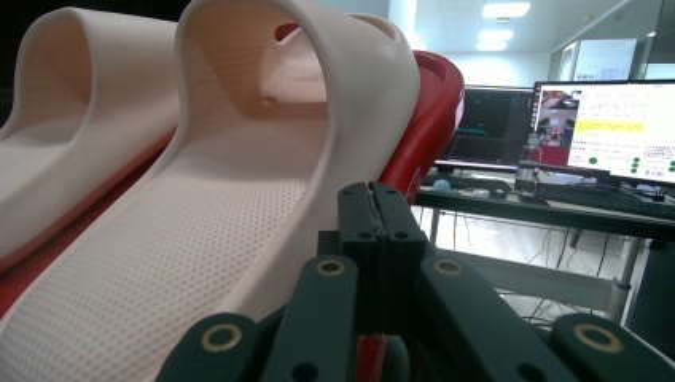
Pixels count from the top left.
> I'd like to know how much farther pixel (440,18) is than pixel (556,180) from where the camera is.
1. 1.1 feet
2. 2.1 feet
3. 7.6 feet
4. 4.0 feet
3
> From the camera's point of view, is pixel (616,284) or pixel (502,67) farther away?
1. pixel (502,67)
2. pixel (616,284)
1
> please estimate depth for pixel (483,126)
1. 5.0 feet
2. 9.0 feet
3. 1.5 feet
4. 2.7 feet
1
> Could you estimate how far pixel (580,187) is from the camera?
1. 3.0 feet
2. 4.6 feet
2
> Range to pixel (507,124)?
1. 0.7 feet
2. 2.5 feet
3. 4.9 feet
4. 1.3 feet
3
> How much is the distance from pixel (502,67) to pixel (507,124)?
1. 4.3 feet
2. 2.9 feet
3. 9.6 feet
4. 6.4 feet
3
